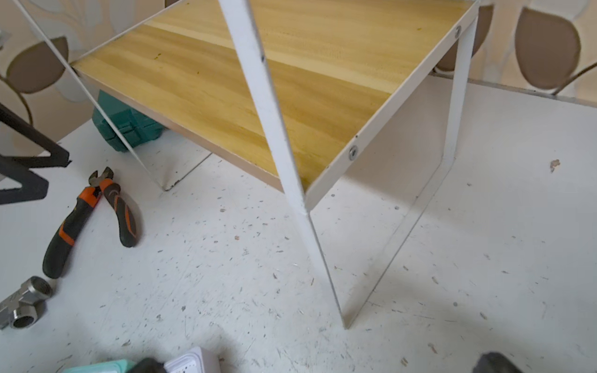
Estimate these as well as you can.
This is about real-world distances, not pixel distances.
the spot at pixel (461, 308) distance from the spot at pixel (508, 28)	0.338 m.
estimated depth of the spot at pixel (540, 164)	0.321 m.
true distance the spot at pixel (198, 192) to the spot at pixel (540, 164)	0.390 m.
camera range to the spot at pixel (75, 0)	0.567 m.
